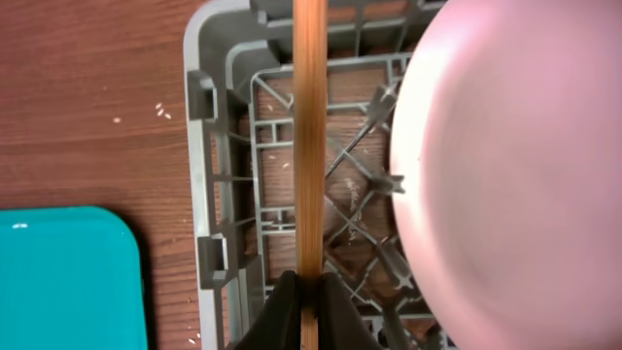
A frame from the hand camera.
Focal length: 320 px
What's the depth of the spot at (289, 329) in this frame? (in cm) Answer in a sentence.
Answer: The depth of the spot at (289, 329) is 6.4 cm.
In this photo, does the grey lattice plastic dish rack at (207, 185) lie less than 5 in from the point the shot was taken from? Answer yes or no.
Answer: No
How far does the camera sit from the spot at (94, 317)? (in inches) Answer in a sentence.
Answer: Seen from the camera, the spot at (94, 317) lies at a depth of 11.5 in.
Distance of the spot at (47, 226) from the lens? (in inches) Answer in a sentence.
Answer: The spot at (47, 226) is at a depth of 11.8 in.
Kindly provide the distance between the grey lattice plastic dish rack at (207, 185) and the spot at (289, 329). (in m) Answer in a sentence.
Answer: The actual distance between the grey lattice plastic dish rack at (207, 185) and the spot at (289, 329) is close to 0.129 m.
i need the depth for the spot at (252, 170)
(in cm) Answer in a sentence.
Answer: The spot at (252, 170) is at a depth of 26.1 cm.
